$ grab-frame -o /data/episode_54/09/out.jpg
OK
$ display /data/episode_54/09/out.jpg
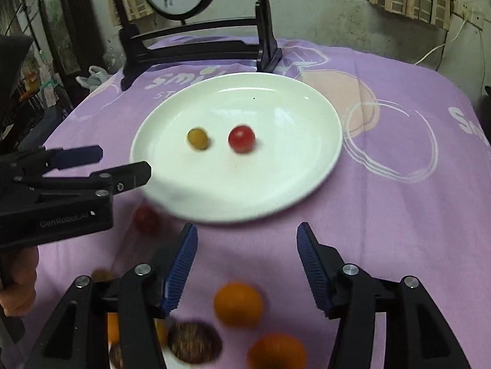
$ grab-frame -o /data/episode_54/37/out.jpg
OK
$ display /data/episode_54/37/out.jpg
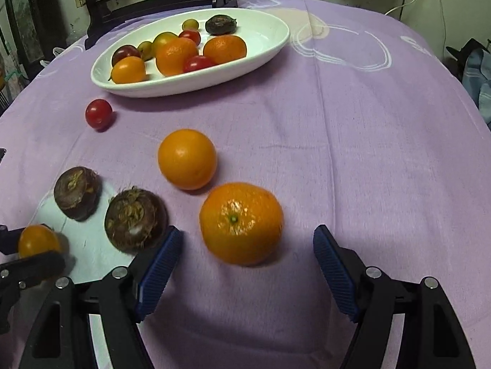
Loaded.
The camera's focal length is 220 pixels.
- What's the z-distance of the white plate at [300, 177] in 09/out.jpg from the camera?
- 21.6 cm.
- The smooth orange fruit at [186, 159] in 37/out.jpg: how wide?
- Roughly 3.8 cm.
